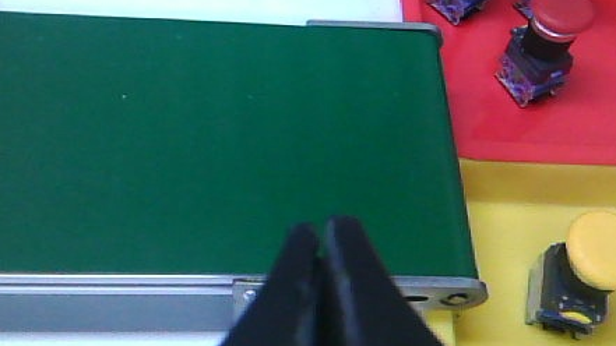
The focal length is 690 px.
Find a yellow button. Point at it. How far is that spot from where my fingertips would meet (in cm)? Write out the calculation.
Where the fingertips would meet: at (337, 275), depth: about 11.7 cm
Yellow button: at (608, 250), depth: about 31.1 cm
Ahead = object depth - fingertip depth = 31.1 - 11.7 = 19.4 cm
Right of the fingertips: about 12.6 cm
Down from the fingertips: about 4.1 cm
Straight-line distance = sqrt(ahead^2 + right^2 + down^2) = sqrt(19.4^2 + 12.6^2 + 4.1^2) = 23.5 cm
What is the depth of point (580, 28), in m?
0.398
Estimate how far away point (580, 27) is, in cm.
39.8
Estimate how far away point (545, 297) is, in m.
0.346
